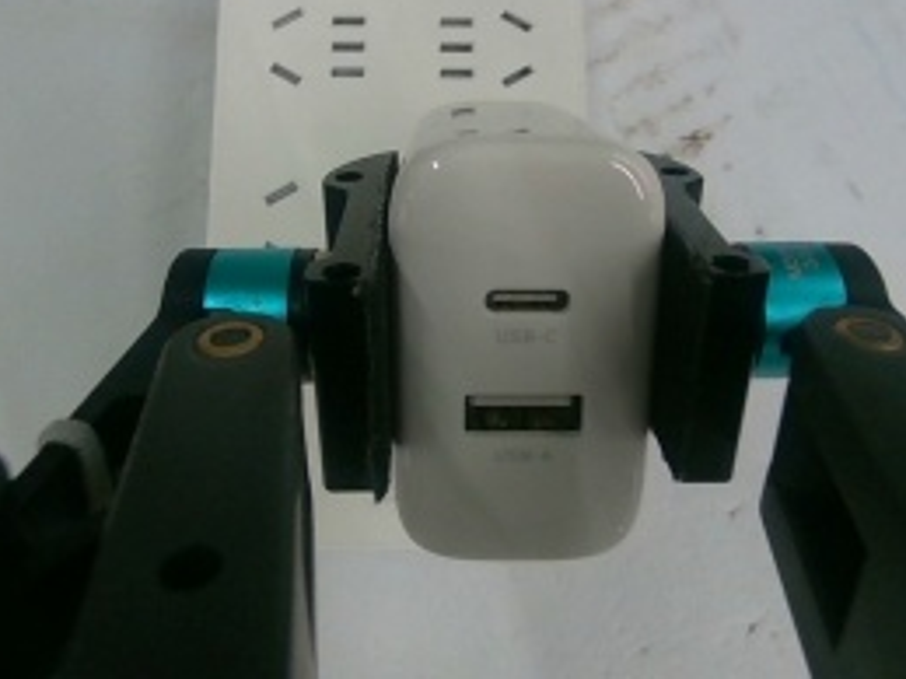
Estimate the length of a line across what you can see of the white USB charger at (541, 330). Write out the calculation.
True size ~ 3.2 cm
Edges: (399, 329), (651, 332)
Size in pixels = sqrt((651 - 399)**2 + (332 - 329)**2) = 252 px
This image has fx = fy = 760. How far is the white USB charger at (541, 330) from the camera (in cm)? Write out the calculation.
Depth = focal length * true size / size in pixels = 760 * 3.2 / 252 = 9.7 cm
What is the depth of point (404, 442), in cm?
10.1
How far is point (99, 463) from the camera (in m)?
0.07
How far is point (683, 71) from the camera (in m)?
0.21
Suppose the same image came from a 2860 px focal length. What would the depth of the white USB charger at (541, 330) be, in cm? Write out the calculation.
Depth = focal length * true size / size in pixels = 2860 * 3.2 / 252 = 36.3 cm
